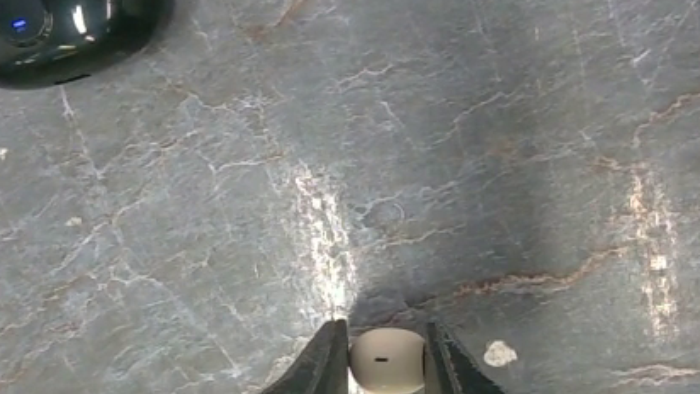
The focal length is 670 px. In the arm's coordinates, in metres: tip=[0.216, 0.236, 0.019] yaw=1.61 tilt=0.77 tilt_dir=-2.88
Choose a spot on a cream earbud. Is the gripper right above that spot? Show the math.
Cream earbud: pixel (386, 355)
Going straight down, the gripper lands at: (387, 338)
Error right in the picture ≈ 0.001 m
Error up in the picture ≈ -0.002 m
Picture right, in the arm's axes = (cos(yaw), sin(yaw)) = (cos(1.61), sin(1.61)) = (-0.039, 0.999)
Picture up, in the arm's axes = (-sin(yaw), cos(yaw)) = (-0.999, -0.039)
Move = error right × picture right + error up × picture up = 0.001 × (-0.039, 0.999) + (-0.002) × (-0.999, -0.039) = (0.002, 0.001) m
Goal = tip + move = (0.216, 0.236) + (0.002, 0.001) = (0.218, 0.237) m
Distance to move = √(0.002² + 0.001²) = 0.002 m
Lined up (within 0.02 m)? 0.002 < 0.02, so yes
